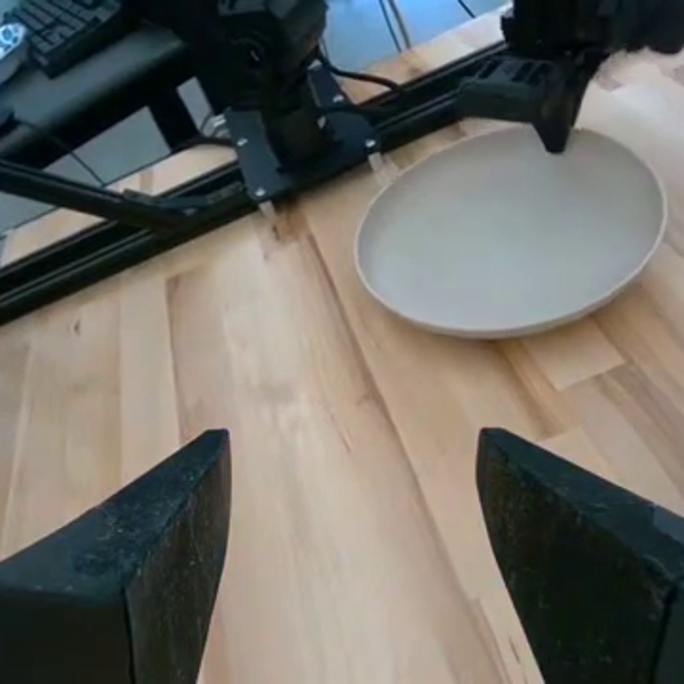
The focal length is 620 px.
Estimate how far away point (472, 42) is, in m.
0.649
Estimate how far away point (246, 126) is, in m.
0.633
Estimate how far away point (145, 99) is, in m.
0.795
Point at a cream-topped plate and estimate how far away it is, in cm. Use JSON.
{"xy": [512, 230], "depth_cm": 44.3}
